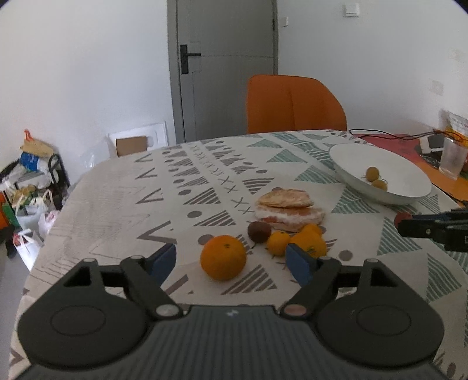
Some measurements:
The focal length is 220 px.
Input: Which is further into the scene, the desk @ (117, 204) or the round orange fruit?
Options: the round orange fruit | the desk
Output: the desk
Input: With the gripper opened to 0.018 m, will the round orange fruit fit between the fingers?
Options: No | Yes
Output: No
